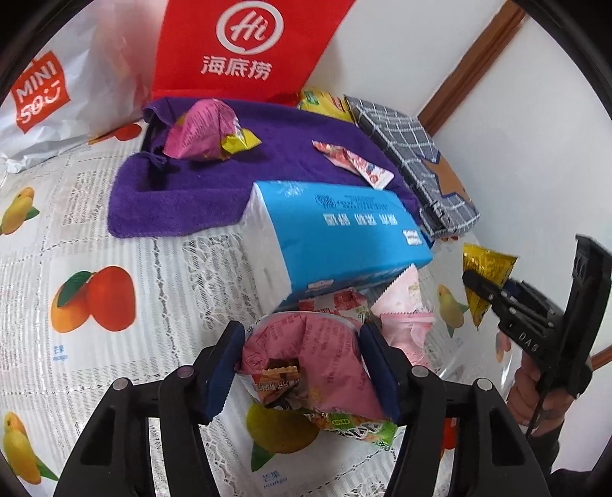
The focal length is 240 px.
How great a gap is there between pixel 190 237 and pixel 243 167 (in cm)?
11.2

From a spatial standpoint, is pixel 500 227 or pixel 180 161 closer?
pixel 180 161

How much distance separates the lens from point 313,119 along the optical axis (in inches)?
13.20

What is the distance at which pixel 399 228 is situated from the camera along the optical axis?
19.3 cm

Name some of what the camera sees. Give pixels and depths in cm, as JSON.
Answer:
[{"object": "green snack bag", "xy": [356, 423], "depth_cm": 11.1}, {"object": "pink snack bag", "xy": [318, 363], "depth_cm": 9.3}]

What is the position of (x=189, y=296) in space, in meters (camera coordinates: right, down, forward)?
(-0.082, 0.023, 0.157)

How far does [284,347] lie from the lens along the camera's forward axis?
9.9cm

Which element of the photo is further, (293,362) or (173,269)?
(173,269)

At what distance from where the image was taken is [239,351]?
0.100 metres

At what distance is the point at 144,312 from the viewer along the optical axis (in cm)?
13.6

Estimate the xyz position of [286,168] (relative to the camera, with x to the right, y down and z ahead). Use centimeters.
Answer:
(-1.9, -11.9, 26.8)

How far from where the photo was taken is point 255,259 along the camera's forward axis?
17.3 cm

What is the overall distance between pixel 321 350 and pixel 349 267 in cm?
6.9

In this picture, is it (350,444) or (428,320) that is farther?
(428,320)

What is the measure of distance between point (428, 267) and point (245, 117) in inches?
13.25

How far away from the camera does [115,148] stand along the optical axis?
0.627 feet

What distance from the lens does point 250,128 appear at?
29.2cm

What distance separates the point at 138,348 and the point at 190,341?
0.128 ft
